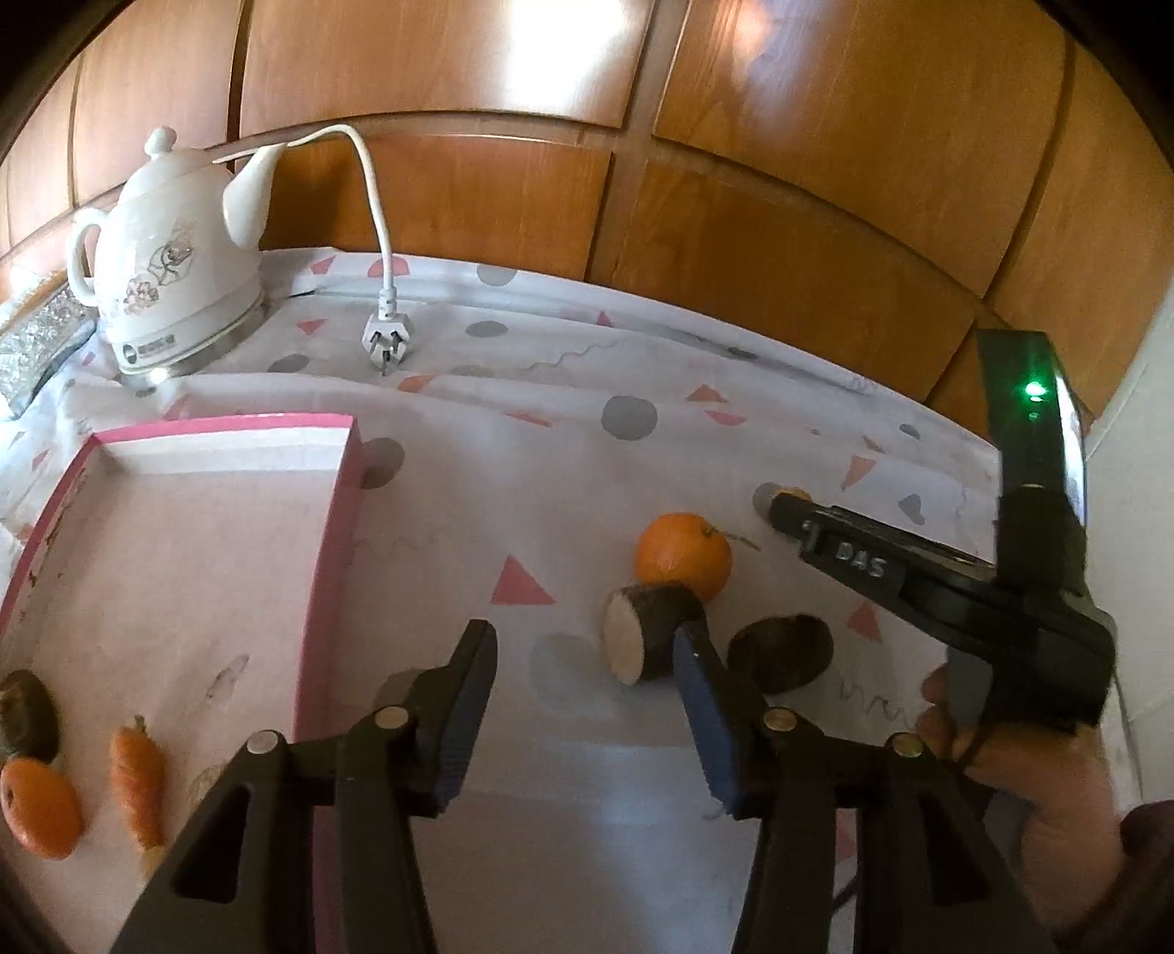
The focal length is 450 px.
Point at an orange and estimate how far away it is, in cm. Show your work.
Location: (682, 548)
Opposite edges: (640, 539), (731, 568)
Apparent span = sqrt((731 - 640)**2 + (568 - 539)**2) = 96 px
Actual span ~ 4.0 cm
Depth = focal length * actual span / apparent span = 450 * 4.0 / 96 = 18.8 cm
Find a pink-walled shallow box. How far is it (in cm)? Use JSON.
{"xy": [205, 594], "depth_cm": 13.2}
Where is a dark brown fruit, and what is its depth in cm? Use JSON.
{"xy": [780, 654], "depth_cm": 14.7}
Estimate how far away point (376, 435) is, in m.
0.205
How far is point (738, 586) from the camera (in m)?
0.203
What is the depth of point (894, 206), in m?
0.249
